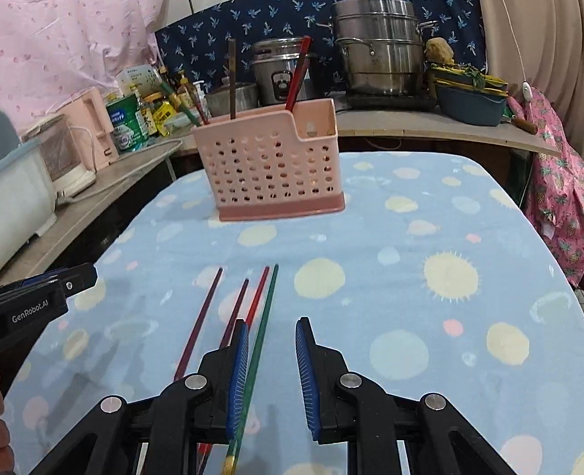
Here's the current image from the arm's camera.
1. Work out how far the blue basin is from the camera's viewpoint. Answer in mm. Roughly is fine. Digits only.
581
